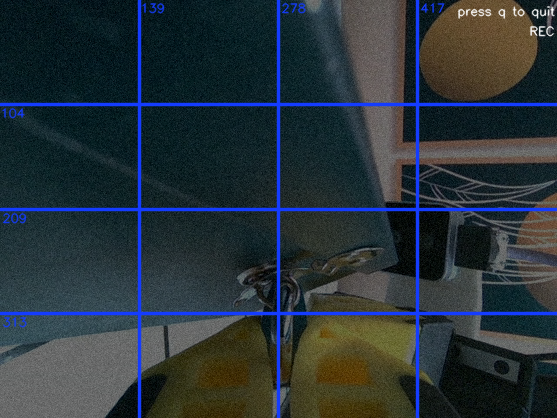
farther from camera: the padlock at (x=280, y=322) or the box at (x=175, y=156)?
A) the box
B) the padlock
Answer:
B
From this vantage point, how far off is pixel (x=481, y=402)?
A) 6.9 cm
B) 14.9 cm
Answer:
B
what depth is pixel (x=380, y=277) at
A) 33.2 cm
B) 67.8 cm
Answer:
B
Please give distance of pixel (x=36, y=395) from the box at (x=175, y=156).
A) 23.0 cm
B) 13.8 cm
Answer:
B
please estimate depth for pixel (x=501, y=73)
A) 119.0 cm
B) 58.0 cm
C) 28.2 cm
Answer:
B
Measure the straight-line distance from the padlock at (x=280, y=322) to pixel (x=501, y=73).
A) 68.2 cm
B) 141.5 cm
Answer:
A
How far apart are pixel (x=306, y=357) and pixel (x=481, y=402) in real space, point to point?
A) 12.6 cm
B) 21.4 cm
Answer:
A
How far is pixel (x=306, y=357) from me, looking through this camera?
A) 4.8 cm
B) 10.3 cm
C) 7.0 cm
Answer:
C
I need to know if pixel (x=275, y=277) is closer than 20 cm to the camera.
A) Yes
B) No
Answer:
A
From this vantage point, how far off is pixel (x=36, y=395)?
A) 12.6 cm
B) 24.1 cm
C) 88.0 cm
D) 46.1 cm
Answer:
A
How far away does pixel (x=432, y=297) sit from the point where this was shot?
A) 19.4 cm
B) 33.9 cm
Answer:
A
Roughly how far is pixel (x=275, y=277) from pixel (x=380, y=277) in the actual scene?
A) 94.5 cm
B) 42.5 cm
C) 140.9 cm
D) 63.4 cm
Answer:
D
